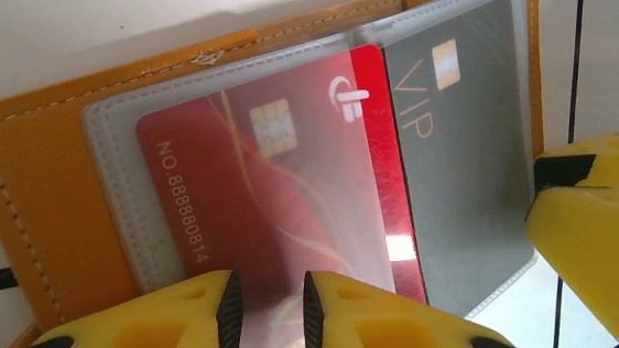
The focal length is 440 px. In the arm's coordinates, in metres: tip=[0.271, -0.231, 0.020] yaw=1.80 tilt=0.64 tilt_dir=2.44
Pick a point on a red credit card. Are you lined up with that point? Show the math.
Red credit card: at (278, 175)
Going straight down, the gripper lands at: (268, 288)
Error right in the picture ≈ 0.001 m
Error up in the picture ≈ 0.025 m
Picture right, in the arm's axes = (cos(yaw), sin(yaw)) = (cos(1.80), sin(1.80)) = (-0.227, 0.974)
Picture up, in the arm's axes = (-sin(yaw), cos(yaw)) = (-0.974, -0.227)
Move = error right × picture right + error up × picture up = 0.001 × (-0.227, 0.974) + 0.025 × (-0.974, -0.227) = (-0.025, -0.005) m
New position = tip + move = (0.271, -0.231) + (-0.025, -0.005) = (0.246, -0.236) m
Distance to move = √((-0.025)² + (-0.005)²) = 0.025 m
Lined up (within 0.02 m)? 0.025 ≥ 0.02, so no
